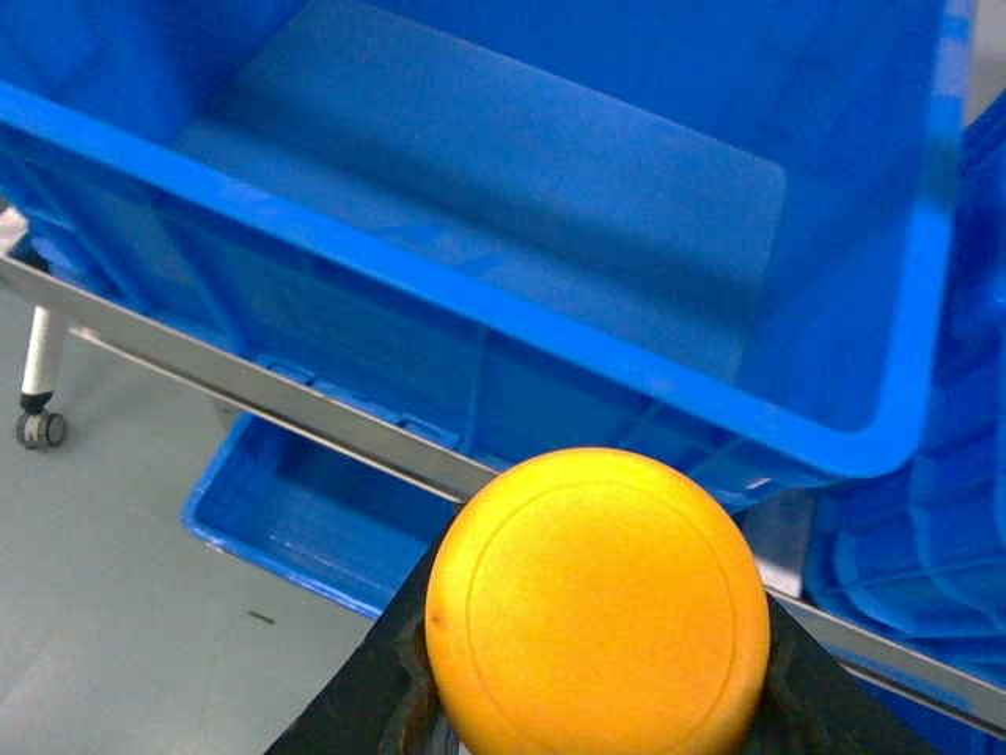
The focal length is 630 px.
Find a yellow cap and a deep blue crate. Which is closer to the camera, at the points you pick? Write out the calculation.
Yellow cap: pixel (599, 609), depth ≈ 6.6 cm
Deep blue crate: pixel (648, 227), depth ≈ 42.9 cm
Depths: 6.6 < 42.9
Closer: yellow cap
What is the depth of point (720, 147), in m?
0.46
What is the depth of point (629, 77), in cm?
45.2
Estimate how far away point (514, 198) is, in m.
0.43
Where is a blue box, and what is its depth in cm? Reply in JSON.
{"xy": [906, 562], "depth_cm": 27.4}
